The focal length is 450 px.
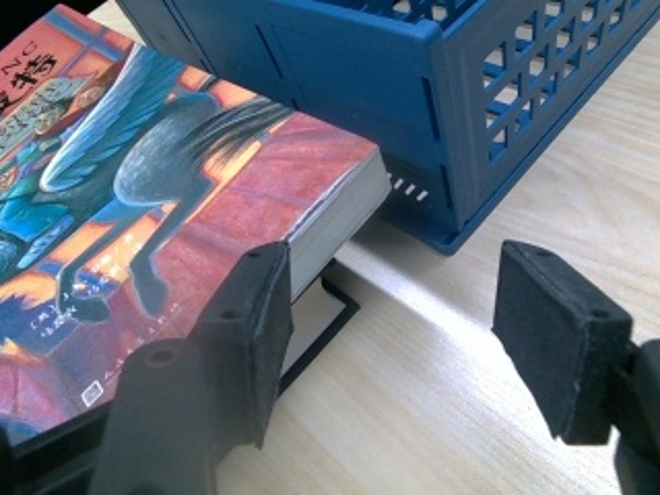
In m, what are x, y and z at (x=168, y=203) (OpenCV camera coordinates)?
(-0.051, -0.014, 0.146)

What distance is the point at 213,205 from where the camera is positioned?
0.137 metres

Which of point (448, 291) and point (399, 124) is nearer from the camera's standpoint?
point (399, 124)

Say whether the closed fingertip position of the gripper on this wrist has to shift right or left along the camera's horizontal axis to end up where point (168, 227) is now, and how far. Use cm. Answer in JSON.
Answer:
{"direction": "left", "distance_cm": 6.5}

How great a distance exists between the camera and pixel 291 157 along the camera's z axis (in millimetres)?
135

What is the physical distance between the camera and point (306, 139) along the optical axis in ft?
0.451

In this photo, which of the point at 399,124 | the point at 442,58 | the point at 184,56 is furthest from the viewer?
the point at 184,56

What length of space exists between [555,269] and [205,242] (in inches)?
3.63

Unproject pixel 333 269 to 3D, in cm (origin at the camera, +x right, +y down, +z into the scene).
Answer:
(0.2, 1.0, 19.8)

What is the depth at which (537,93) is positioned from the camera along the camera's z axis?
0.169 metres

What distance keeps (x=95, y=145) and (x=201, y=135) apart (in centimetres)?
5.2

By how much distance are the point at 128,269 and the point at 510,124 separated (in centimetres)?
14.2

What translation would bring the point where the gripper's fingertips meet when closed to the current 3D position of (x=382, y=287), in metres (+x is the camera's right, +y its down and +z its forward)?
(0.007, 0.010, 0.073)

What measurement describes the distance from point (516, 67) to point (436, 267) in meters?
0.080

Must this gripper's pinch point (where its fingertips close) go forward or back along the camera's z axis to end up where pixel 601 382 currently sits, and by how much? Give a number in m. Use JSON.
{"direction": "back", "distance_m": 0.043}

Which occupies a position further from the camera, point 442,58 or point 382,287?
point 382,287

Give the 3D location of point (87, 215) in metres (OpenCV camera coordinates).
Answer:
(-0.083, -0.011, 0.158)

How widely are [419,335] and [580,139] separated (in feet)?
0.377

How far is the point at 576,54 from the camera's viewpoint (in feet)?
0.589

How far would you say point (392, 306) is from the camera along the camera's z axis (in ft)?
0.586

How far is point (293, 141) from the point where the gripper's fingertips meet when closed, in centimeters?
5.5

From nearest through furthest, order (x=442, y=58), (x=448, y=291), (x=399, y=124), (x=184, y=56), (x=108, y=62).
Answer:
(x=442, y=58) < (x=399, y=124) < (x=448, y=291) < (x=108, y=62) < (x=184, y=56)

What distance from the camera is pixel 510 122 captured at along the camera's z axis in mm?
165

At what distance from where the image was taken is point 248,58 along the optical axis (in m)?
0.201

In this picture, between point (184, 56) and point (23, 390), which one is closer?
point (23, 390)

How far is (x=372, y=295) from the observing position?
0.604 ft

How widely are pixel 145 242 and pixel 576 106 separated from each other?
189 mm
